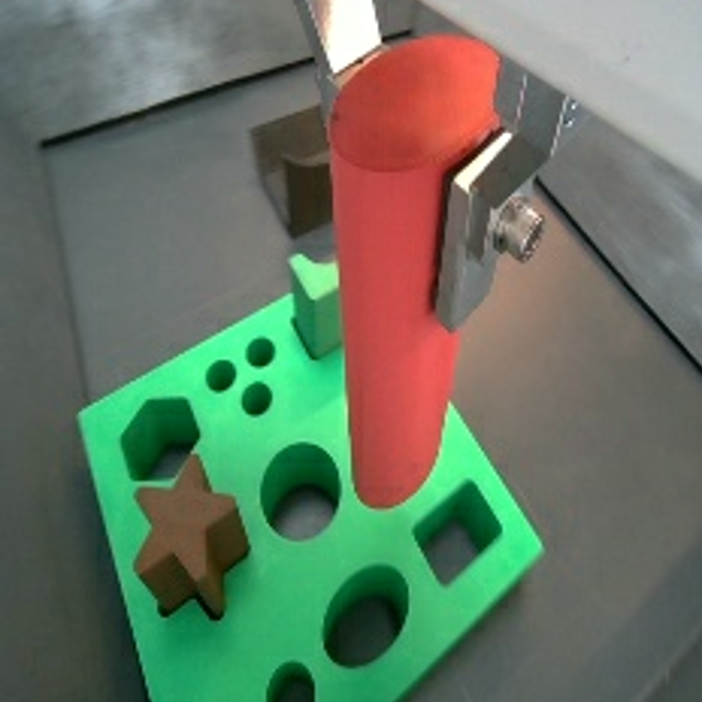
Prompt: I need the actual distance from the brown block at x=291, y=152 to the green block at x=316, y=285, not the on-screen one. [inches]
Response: 9.8 inches

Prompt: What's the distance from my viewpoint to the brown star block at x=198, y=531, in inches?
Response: 9.6 inches

